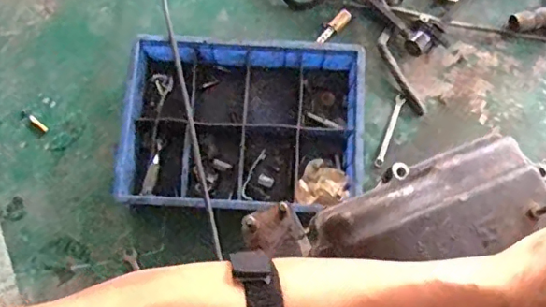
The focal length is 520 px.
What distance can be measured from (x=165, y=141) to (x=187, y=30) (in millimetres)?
267

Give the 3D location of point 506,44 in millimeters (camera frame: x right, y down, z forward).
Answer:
(501, -234, 1124)

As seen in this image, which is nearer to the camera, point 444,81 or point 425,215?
point 425,215

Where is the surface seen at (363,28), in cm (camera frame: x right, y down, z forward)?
(19.5, -27.0, 113.1)

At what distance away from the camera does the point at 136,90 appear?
1040mm

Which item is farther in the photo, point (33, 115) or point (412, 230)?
point (33, 115)

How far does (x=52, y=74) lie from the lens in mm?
1131

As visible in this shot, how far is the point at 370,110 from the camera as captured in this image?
3.595ft

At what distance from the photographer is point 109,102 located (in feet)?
3.633

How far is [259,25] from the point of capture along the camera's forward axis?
114.7cm

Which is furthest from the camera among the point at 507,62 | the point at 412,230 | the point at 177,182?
the point at 507,62

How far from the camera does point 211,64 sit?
1.084 metres

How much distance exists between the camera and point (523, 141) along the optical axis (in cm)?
108.6

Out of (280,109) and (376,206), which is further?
(280,109)

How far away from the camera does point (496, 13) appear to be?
112.2 cm

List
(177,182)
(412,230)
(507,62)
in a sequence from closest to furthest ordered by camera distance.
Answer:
(412,230) < (177,182) < (507,62)

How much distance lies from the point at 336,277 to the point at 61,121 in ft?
3.046

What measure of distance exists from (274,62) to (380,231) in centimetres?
68.2

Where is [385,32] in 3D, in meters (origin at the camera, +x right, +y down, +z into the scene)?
(0.242, -0.260, 1.126)

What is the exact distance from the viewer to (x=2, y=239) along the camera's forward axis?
103.0 cm

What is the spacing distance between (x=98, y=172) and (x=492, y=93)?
2.732 feet

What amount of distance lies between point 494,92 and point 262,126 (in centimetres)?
50.1

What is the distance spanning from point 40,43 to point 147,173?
41.6 centimetres
